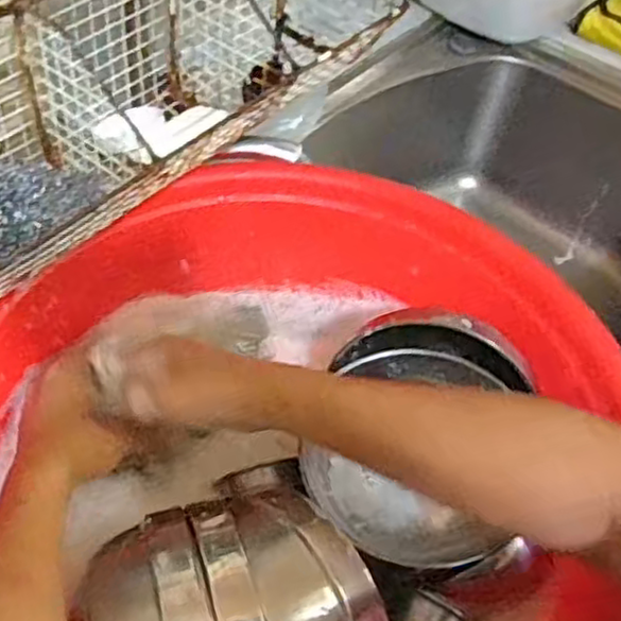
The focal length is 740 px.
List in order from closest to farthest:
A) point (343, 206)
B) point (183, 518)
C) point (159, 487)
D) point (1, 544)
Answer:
point (1, 544) < point (183, 518) < point (159, 487) < point (343, 206)

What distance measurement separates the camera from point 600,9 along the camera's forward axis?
3.311 feet

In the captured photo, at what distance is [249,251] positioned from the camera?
0.611 metres

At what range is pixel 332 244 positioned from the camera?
604 mm

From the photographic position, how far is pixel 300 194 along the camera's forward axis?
573 mm

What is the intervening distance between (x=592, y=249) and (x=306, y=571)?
79.2 centimetres

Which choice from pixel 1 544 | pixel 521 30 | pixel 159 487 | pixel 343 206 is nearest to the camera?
pixel 1 544

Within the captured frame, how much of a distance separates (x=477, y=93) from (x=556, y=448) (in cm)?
76.1

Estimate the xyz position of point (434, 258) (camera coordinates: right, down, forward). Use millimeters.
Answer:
(89, -39, 567)

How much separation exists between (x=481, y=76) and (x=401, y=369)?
604 mm

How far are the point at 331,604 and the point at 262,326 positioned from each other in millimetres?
270

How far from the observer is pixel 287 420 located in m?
0.441

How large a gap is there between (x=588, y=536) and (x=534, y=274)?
21.9 cm

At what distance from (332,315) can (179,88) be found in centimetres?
21.8

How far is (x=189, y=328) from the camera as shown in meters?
0.583

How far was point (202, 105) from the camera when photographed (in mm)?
543

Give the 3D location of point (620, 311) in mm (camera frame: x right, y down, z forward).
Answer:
(410, 1, 1069)

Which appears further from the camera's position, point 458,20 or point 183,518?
point 458,20

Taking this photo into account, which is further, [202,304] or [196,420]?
[202,304]

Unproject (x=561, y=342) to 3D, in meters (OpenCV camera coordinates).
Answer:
(0.161, 0.021, 0.515)

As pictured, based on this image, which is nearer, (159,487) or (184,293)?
(159,487)

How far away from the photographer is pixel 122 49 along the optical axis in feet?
1.611

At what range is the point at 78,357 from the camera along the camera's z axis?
499 millimetres
